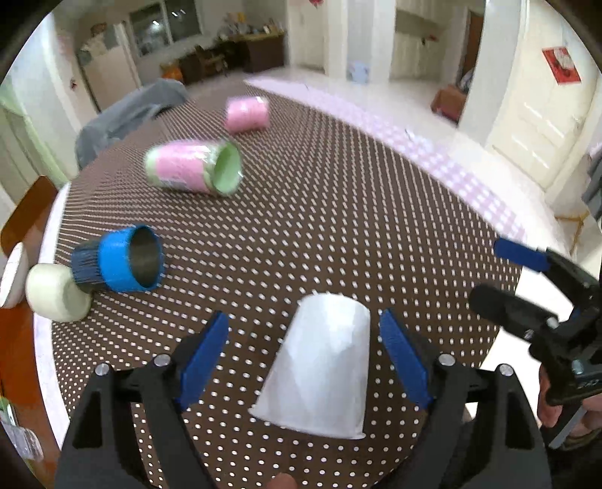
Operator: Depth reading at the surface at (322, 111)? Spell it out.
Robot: Thirty-eight centimetres.
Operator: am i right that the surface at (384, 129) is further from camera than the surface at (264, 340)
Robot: Yep.
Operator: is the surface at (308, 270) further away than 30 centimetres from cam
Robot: Nope.
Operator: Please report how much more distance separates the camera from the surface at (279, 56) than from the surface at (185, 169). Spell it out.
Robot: Two hundred fifty-two centimetres.
